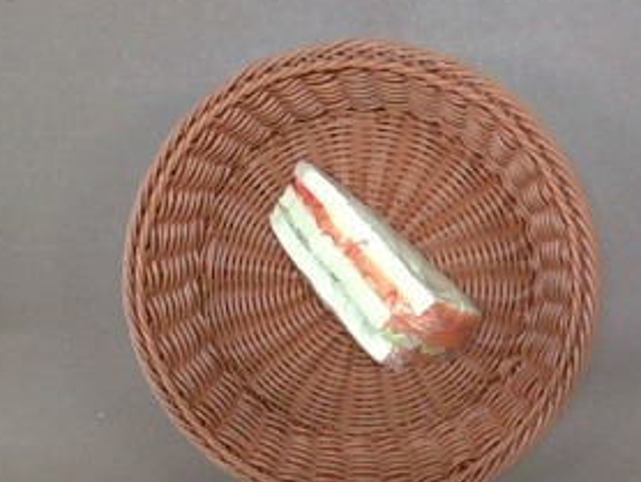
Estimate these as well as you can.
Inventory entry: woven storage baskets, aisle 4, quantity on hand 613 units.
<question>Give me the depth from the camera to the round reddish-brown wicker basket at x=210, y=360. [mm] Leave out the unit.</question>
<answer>601</answer>
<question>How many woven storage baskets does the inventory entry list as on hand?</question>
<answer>The entry lists 613 units on hand.</answer>
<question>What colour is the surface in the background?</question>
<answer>The surface in the background is grey.</answer>
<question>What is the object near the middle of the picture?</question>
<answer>It is a sandwich in clear wrapping.</answer>
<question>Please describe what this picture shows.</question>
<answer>The picture shows a wrapped sandwich lying in a round brown wicker basket on a plain grey surface, seen from above.</answer>
